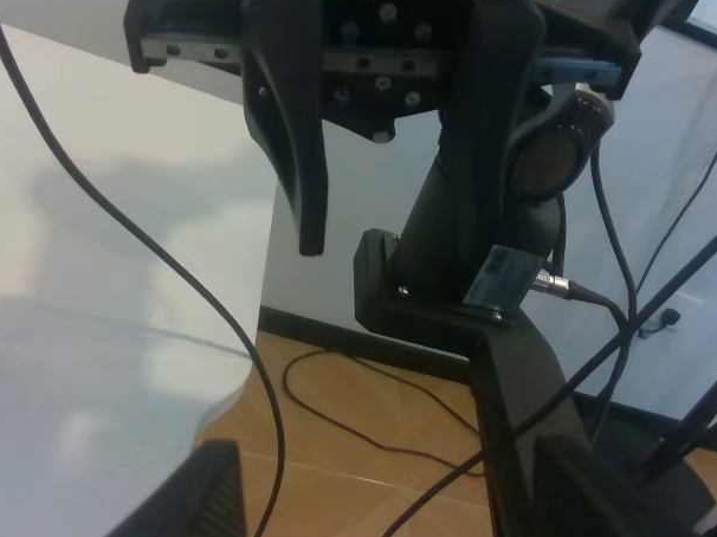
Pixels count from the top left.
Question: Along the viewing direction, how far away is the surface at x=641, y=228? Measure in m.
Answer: 1.50 m.

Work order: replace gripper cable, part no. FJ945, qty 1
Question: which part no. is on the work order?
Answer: FJ945

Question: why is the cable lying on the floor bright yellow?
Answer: It isn't yellow, it's dark.

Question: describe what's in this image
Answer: A black robot arm with a gripper stands near white surfaces, with dark cables hanging in view and trailing over a tan floor.

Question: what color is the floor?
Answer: Tan / light brown

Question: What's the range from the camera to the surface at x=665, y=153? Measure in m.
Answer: 1.39 m.

